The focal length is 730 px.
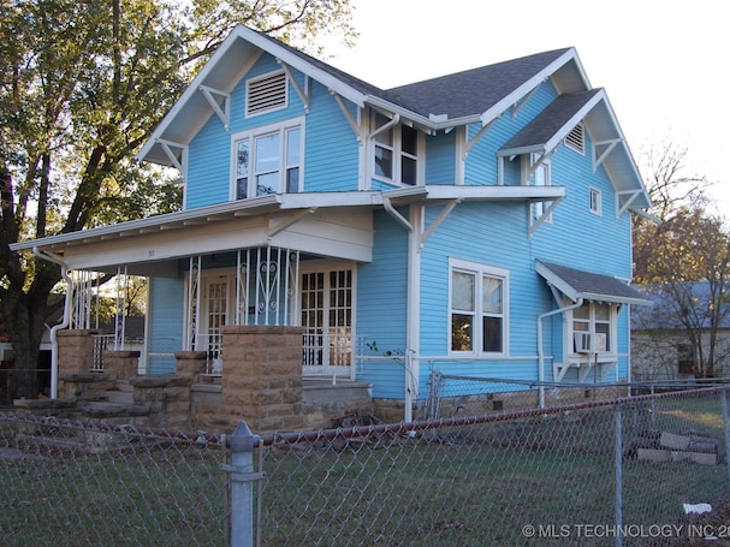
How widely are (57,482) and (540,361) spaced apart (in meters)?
10.5

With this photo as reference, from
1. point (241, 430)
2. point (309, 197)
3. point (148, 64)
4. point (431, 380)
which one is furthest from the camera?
point (148, 64)

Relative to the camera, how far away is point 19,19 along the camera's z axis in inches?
595

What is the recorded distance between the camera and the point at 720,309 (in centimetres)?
2774

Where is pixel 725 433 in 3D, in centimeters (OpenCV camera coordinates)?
(335, 148, 674)

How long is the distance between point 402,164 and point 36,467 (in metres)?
8.39

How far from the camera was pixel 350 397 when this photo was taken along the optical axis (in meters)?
12.2

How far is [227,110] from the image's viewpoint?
15660mm

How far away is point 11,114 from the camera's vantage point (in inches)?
643

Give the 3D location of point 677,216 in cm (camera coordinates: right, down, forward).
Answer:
(1377, -249, 3203)

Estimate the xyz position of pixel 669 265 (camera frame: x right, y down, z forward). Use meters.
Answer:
(11.68, -0.32, 27.94)

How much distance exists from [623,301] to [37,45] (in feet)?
51.4

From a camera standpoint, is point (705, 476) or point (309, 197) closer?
point (705, 476)

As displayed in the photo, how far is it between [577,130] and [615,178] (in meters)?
2.53

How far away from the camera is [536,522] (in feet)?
18.3

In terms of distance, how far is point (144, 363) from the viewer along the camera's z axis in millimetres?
16005

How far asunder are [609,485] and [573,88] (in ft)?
42.0

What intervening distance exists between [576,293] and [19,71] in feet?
46.3

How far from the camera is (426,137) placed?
1433cm

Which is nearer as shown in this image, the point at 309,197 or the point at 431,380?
the point at 309,197

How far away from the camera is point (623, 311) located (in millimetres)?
19485

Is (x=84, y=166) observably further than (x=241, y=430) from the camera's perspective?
Yes

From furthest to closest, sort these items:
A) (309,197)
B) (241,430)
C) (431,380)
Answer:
(431,380) → (309,197) → (241,430)
